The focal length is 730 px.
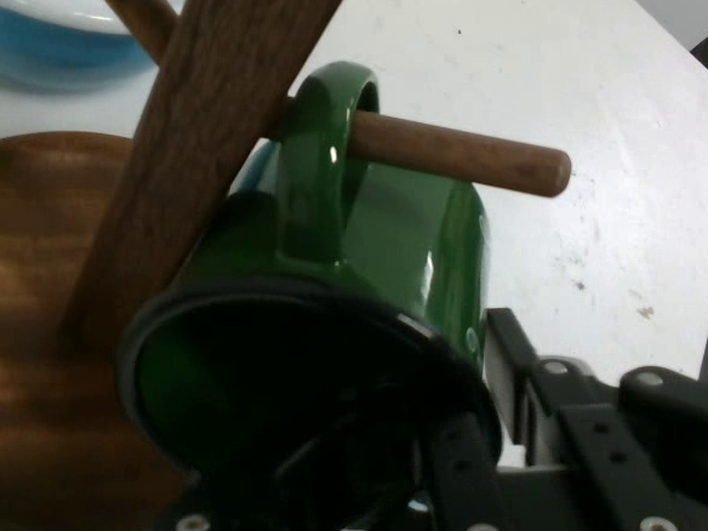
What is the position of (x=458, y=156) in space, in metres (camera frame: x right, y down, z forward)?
(0.021, -0.022, 0.149)

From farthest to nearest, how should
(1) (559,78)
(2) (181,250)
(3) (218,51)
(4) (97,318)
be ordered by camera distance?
(1) (559,78) → (4) (97,318) → (2) (181,250) → (3) (218,51)

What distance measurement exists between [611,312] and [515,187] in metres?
0.270

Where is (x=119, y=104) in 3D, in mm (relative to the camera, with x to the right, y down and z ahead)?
(-95, -65, 297)

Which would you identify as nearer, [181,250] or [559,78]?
[181,250]

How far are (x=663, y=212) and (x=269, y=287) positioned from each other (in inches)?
15.00

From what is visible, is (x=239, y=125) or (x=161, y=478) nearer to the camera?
(x=239, y=125)

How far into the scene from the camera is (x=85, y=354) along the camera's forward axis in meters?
0.239

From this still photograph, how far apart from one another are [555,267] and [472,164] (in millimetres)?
254

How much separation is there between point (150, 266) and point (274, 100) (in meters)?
0.070

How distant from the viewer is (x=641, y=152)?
0.480m

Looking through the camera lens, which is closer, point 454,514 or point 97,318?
point 454,514

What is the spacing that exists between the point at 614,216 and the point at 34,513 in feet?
1.128

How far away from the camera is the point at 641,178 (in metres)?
0.465

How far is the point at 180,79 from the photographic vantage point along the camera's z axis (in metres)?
0.140

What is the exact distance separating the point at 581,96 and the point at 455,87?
0.353ft

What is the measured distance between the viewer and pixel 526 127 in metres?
0.430

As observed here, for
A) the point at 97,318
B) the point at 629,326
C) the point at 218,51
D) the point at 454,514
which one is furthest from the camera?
the point at 629,326

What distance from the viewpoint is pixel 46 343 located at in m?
0.236

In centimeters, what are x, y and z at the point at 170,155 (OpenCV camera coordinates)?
(-3.9, -2.3, 15.7)

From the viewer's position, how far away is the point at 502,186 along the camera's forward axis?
15.0cm

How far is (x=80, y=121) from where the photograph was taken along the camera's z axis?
0.934ft

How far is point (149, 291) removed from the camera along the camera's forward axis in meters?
0.200
